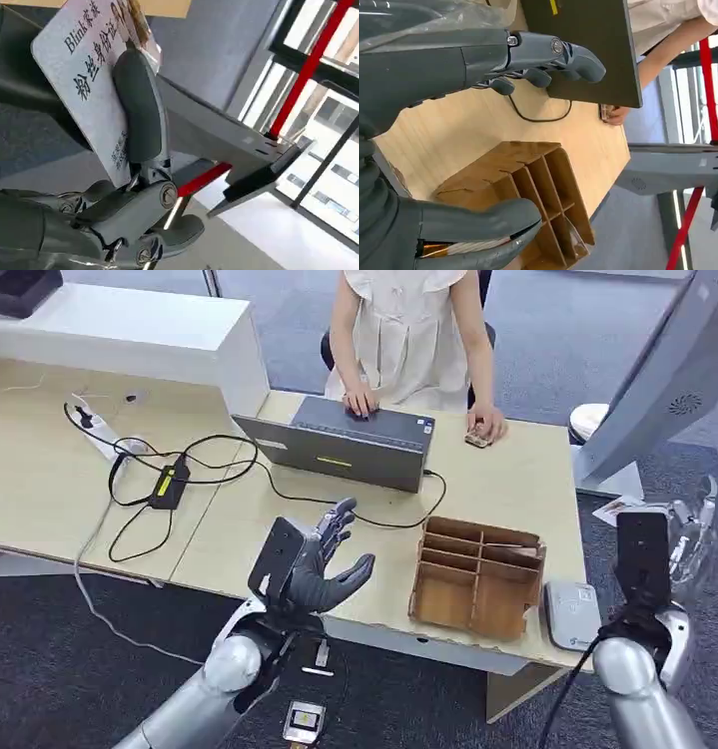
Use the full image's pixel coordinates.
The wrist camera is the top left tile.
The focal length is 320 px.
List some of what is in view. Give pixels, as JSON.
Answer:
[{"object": "white card", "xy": [98, 70]}]

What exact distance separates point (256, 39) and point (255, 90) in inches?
21.98

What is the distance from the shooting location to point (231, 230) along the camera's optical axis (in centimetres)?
309.4

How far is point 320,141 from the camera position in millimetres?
3566

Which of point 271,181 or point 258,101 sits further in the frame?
point 258,101

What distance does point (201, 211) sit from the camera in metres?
3.297

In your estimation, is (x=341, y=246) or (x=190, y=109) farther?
(x=341, y=246)

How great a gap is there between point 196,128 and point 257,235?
86.24 inches

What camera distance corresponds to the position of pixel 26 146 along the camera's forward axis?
1.526 meters

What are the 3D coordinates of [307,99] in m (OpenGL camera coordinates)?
(1.335, 0.368, -3.547)

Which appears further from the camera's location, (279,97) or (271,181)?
(279,97)

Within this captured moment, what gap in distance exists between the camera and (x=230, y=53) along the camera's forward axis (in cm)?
299.0

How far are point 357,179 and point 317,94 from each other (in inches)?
37.17

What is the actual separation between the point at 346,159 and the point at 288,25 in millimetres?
1479

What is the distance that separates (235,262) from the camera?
10.216 ft

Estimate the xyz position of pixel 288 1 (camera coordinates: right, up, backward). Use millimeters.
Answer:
(1018, 1263, -3175)

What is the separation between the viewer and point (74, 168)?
1.961 metres

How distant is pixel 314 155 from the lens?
3618 millimetres
